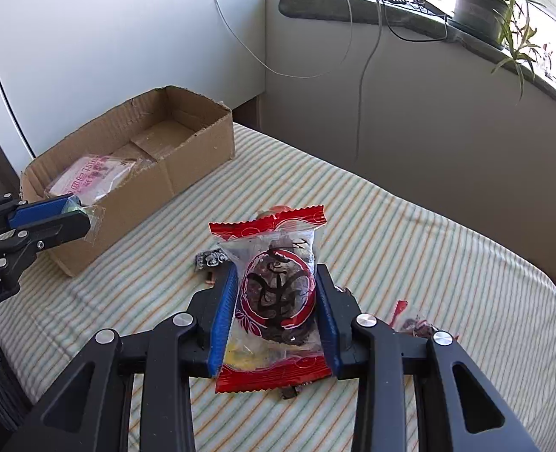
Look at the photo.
Prompt: How much distance separates the camera from point 94,195?
Response: About 218 millimetres

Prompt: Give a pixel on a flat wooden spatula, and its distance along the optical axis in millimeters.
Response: This photo doesn't show any flat wooden spatula.

Prompt: Quick one: depth of the red-wrapped snack at 276,297?
Response: About 102 millimetres

